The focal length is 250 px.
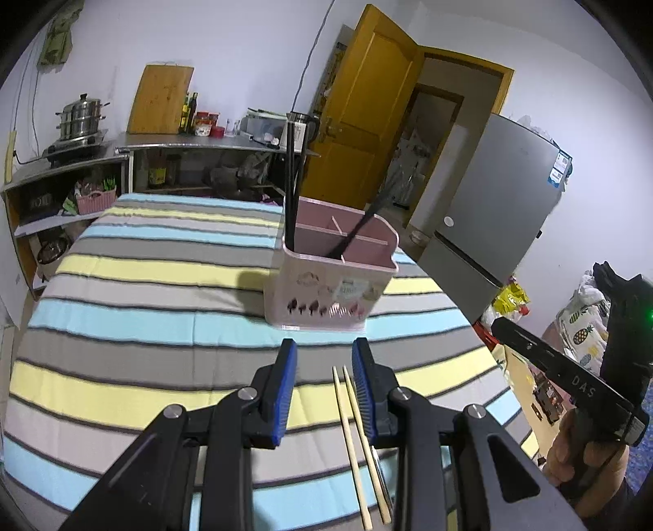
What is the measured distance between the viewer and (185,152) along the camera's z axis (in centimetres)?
118.9

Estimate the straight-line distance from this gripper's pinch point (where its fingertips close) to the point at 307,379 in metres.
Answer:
0.156

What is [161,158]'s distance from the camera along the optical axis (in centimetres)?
110.1

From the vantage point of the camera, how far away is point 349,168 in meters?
1.834

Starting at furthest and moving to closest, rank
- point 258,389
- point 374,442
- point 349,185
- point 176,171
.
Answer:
point 349,185 > point 176,171 > point 258,389 > point 374,442

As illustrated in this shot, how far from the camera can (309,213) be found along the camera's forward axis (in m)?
0.325

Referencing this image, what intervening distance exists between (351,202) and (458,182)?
4.845 feet

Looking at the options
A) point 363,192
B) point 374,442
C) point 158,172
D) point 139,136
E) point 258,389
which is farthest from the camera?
point 363,192

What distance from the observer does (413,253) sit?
8.503ft

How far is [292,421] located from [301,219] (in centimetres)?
24.4

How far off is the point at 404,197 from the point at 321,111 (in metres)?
2.646

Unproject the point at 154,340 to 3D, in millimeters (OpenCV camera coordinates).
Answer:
(-188, 67, 230)

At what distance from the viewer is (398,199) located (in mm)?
3767

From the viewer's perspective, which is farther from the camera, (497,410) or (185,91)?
(185,91)

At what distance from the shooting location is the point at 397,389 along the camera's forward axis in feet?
0.257

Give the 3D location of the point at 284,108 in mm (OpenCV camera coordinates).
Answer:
(-276, -1242, 1487)

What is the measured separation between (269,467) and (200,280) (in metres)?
0.256

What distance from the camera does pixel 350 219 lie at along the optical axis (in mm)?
346

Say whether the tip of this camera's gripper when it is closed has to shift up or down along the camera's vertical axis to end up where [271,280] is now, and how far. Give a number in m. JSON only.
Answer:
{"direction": "up", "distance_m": 0.035}

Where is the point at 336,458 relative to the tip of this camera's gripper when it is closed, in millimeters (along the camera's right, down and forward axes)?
(13, 138, 71)

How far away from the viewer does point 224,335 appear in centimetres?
27.4

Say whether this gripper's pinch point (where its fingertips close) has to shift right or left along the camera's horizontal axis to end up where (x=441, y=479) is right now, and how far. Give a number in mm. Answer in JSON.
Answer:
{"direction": "right", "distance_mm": 28}

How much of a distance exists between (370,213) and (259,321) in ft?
0.627

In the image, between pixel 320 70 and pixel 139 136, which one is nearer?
pixel 139 136

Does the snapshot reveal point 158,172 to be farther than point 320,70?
No

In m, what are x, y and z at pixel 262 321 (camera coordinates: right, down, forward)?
(-0.077, 0.052, 0.310)

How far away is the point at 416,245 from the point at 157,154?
265.6 cm
